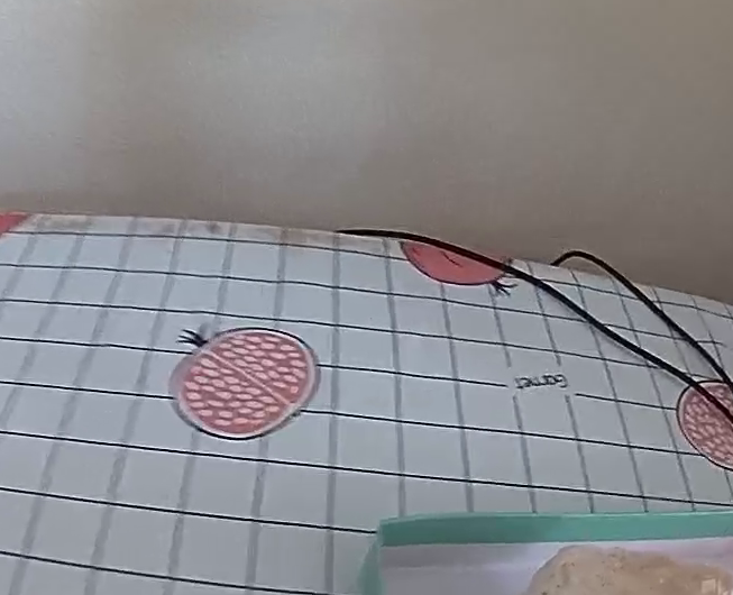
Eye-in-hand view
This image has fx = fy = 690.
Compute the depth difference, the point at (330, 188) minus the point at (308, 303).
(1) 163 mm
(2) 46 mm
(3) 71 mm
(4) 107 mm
4
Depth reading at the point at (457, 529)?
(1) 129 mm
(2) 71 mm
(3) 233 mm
3
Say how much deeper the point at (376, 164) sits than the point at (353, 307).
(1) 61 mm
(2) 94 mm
2
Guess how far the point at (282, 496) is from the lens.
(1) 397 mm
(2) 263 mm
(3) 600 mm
2
